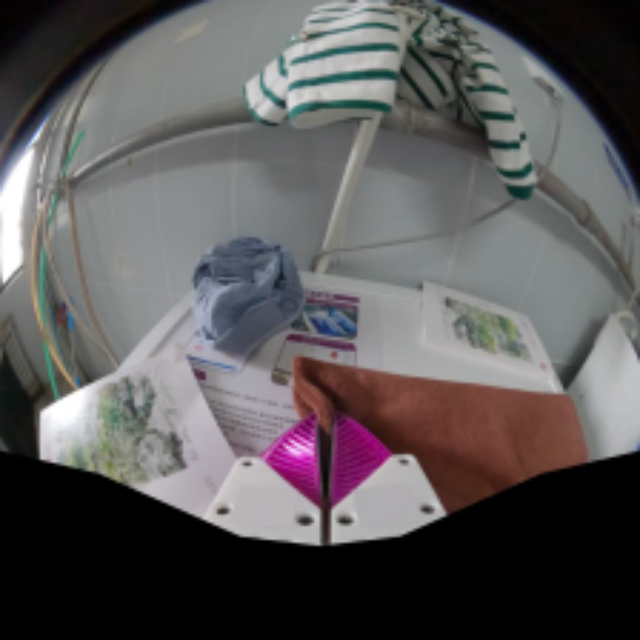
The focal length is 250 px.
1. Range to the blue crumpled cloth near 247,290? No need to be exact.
~11 inches
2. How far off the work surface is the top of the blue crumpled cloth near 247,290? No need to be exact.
~2 inches
